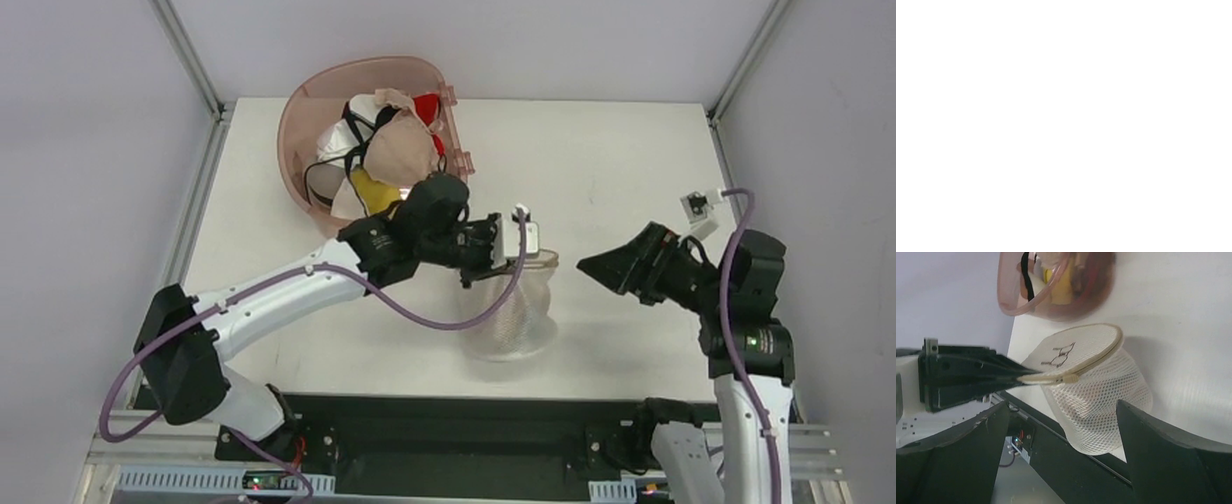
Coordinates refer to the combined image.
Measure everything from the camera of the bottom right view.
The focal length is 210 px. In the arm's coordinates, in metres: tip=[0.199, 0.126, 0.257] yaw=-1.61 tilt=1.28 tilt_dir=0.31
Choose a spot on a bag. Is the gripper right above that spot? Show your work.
Bag: at (1106, 404)
Spot straight below the gripper: (1188, 417)
Error right in the image: about -0.051 m
Error up in the image: about 0.014 m
Image right, in the arm's axes = (cos(yaw), sin(yaw)) = (cos(-1.61), sin(-1.61)) = (-0.039, -0.999)
Image up, in the arm's axes = (-sin(yaw), cos(yaw)) = (0.999, -0.039)
Move = error right * image right + error up * image up = -0.051 * (-0.039, -0.999) + 0.014 * (0.999, -0.039) = (0.016, 0.050) m
Target = tip + move = (0.199, 0.126) + (0.016, 0.050) = (0.215, 0.176) m
Length of the move = sqrt(0.016^2 + 0.050^2) = 0.052 m
Lined up (within 0.02 m)? 0.052 >= 0.02, so no
